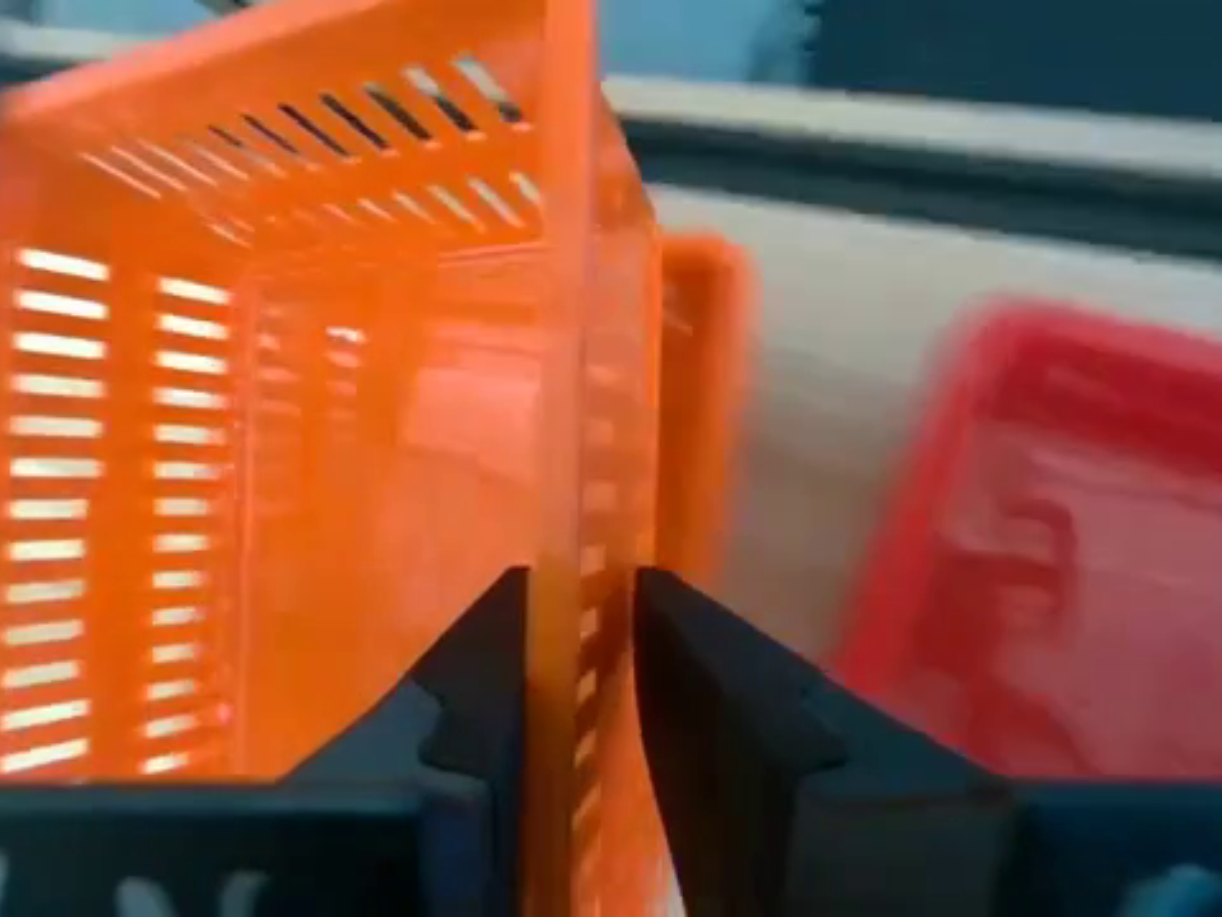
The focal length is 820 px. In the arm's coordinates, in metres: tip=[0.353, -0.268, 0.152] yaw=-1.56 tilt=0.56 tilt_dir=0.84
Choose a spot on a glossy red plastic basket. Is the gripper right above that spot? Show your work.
Glossy red plastic basket: at (1093, 620)
Where the gripper would land: (743, 527)
Error right in the picture ≈ 0.080 m
Error up in the picture ≈ -0.019 m
Picture right, in the arm's axes = (cos(yaw), sin(yaw)) = (cos(-1.56), sin(-1.56)) = (0.011, -1.000)
Picture up, in the arm's axes = (-sin(yaw), cos(yaw)) = (1.000, 0.011)
Move = error right * picture right + error up * picture up = 0.080 * (0.011, -1.000) + (-0.019) * (1.000, 0.011) = (-0.018, -0.080) m
Target = tip + move = (0.353, -0.268) + (-0.018, -0.080) = (0.335, -0.348) m
Length of the move = sqrt((-0.018)^2 + (-0.080)^2) = 0.082 m
Lined up (within 0.02 m)? 0.082 >= 0.02, so no
